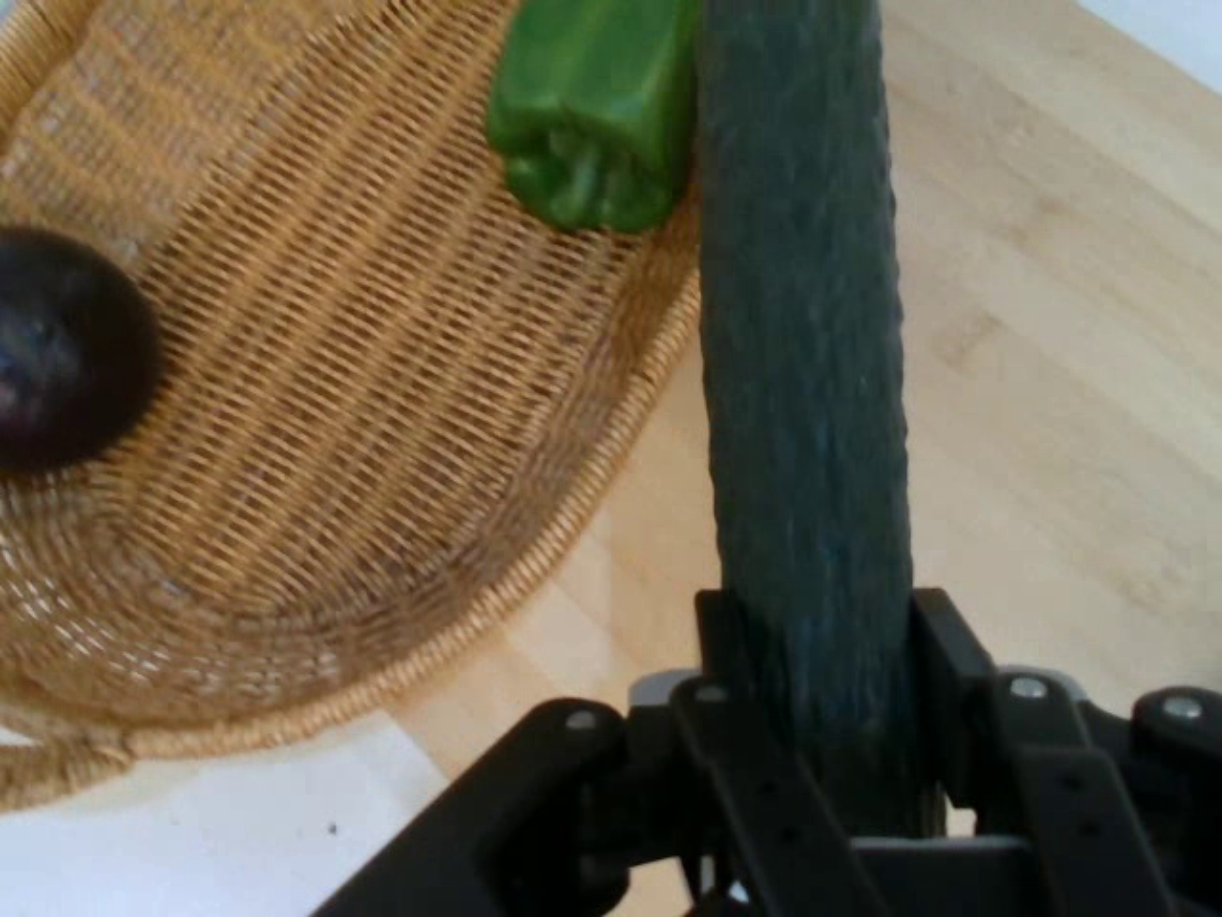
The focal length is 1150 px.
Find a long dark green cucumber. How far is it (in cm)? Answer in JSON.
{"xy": [800, 363], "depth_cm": 16.6}
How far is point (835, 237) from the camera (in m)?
0.167
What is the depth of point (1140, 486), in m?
0.368
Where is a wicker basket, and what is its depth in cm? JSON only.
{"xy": [342, 461], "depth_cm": 40.2}
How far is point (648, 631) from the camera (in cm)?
37.3
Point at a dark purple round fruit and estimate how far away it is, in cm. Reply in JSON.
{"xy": [67, 375], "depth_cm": 36.1}
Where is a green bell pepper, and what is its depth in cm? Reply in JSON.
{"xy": [594, 107], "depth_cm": 35.8}
